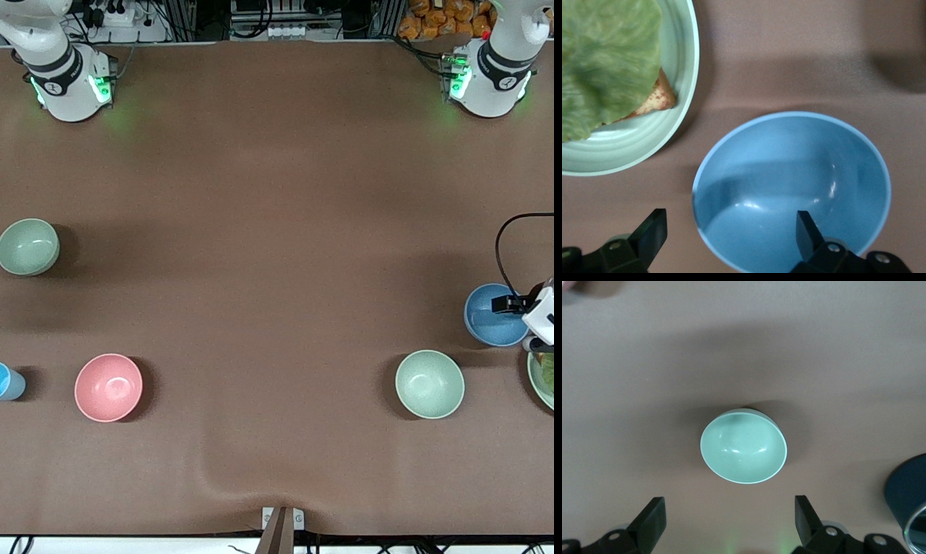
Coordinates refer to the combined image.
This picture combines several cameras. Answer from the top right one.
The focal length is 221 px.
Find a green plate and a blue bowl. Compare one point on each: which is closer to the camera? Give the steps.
Green plate: pixel (678, 113), depth: about 16.7 cm
Blue bowl: pixel (792, 191), depth: about 20.2 cm
Comparison: 16.7 < 20.2
Closer: green plate
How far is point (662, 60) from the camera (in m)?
0.175
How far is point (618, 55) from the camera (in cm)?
14.3
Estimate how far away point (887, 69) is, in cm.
17.8
